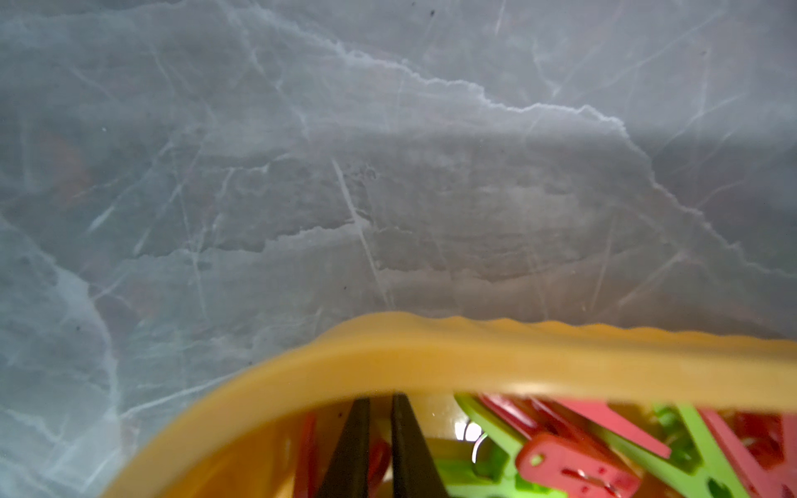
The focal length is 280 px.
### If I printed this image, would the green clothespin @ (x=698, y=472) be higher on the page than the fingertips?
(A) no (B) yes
A

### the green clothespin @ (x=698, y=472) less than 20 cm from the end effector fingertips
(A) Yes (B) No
A

